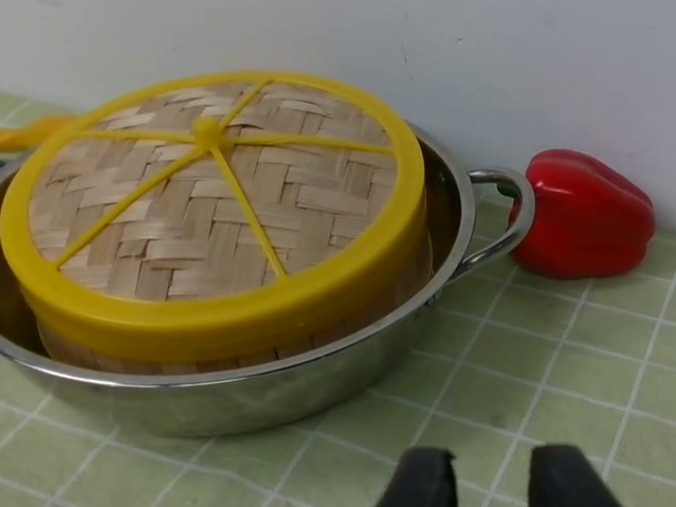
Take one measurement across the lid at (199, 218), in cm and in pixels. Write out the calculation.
Real size: about 21.2 cm
Edge pixels: (4, 247), (423, 186)
Size in the image = sqrt((423 - 4)^2 + (247 - 186)^2) = 423 px
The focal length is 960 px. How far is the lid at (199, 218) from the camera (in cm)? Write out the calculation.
Distance from the camera = focal length * real size / size in the image = 960 * 21.2 / 423 = 48.1 cm
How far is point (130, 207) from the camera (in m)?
0.482
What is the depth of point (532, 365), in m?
0.533
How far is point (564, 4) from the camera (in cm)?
57.4
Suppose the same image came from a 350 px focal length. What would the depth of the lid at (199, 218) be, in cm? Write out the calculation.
Distance from the camera = focal length * real size / size in the image = 350 * 21.2 / 423 = 17.5 cm
